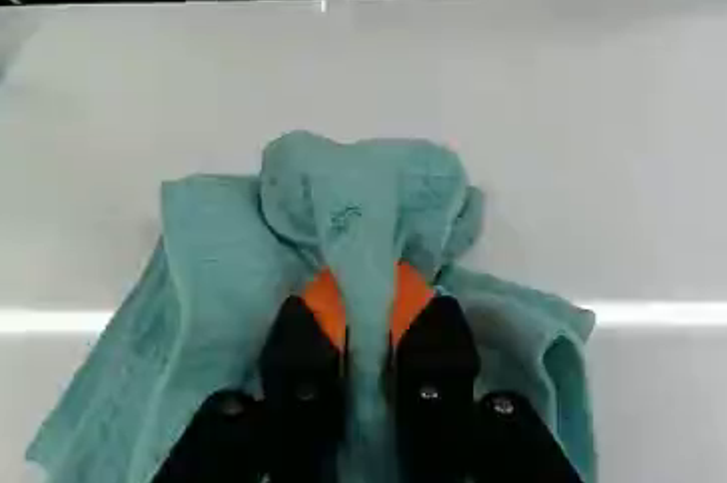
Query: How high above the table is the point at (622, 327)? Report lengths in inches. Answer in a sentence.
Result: The point at (622, 327) is 0.0 in above the table.
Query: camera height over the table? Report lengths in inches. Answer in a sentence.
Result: The camera is 7.7 in above the table.
